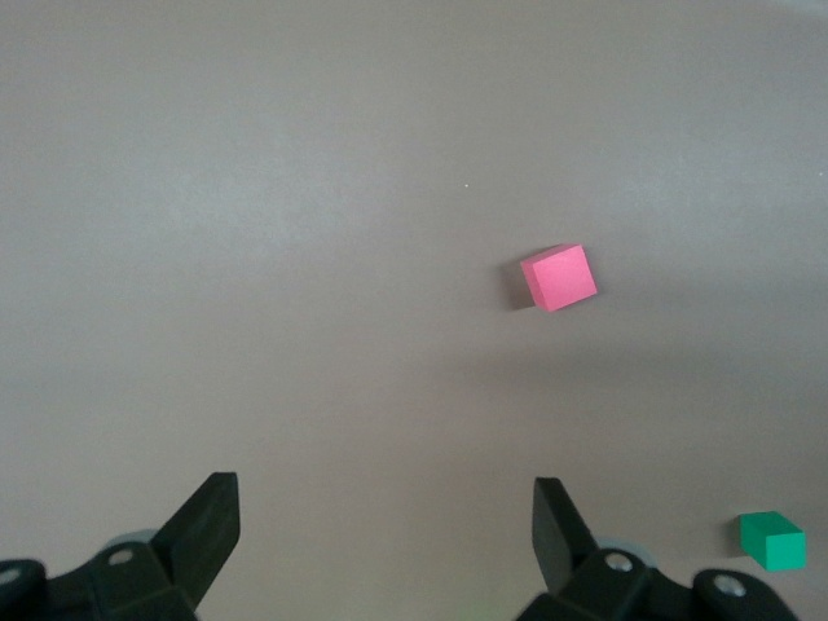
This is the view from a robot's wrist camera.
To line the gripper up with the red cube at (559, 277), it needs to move 16.8 centimeters to the right.
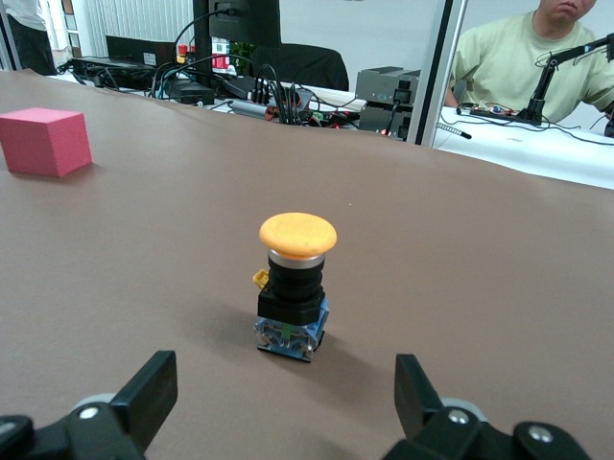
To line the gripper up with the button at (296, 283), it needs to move 0.4 centimeters to the right.
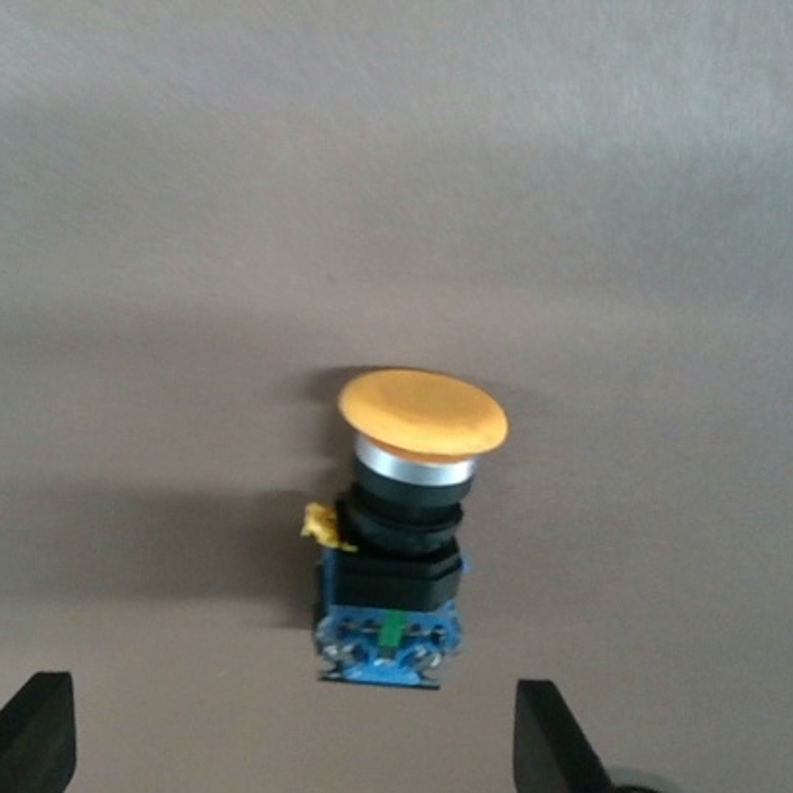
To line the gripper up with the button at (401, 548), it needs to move 2.4 centimeters to the right.
